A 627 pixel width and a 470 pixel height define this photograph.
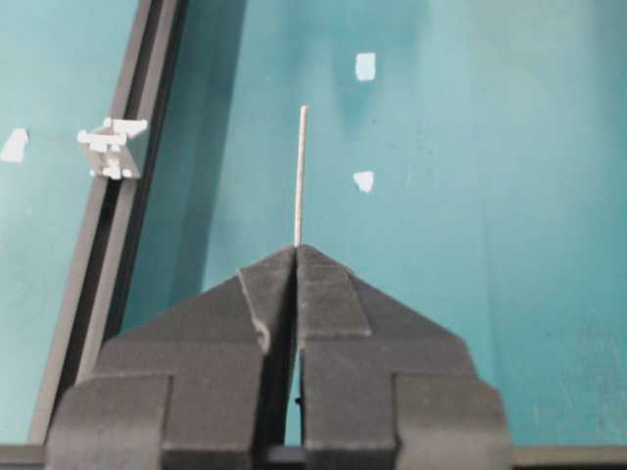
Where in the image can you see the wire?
[299, 176]

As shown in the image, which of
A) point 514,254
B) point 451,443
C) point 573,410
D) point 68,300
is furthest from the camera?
point 514,254

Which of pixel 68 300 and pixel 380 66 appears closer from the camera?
pixel 68 300

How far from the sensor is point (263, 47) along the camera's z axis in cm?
35.3

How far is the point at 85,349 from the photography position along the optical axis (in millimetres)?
245

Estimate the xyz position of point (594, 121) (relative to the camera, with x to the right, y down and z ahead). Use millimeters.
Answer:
(150, -65, 337)

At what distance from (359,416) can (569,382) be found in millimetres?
238

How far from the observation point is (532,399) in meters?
0.276

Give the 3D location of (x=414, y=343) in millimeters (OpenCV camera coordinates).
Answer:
(14, 13, 85)

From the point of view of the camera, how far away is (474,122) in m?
0.336

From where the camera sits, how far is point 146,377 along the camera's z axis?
75mm

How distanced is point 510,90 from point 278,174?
0.136 meters

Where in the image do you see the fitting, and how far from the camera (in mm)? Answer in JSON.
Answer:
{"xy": [114, 147], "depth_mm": 254}

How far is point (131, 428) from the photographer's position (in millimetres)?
68

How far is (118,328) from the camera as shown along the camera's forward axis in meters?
0.261

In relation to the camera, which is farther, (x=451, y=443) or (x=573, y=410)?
(x=573, y=410)

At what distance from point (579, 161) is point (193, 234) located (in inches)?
7.83

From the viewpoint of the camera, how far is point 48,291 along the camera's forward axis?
29.2 cm

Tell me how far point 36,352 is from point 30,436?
52 millimetres
